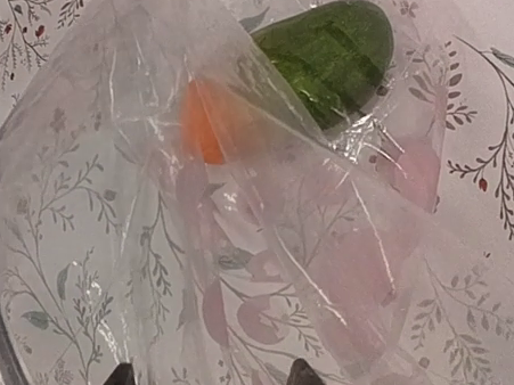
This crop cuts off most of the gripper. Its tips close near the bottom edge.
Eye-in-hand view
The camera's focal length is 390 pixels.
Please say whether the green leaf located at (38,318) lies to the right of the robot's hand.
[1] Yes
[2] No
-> [2] No
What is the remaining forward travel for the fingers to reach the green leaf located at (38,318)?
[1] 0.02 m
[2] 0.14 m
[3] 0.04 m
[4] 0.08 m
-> [2] 0.14 m
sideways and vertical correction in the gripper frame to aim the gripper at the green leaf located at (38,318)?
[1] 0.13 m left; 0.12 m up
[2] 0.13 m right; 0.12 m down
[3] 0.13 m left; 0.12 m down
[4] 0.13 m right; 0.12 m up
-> [3] 0.13 m left; 0.12 m down
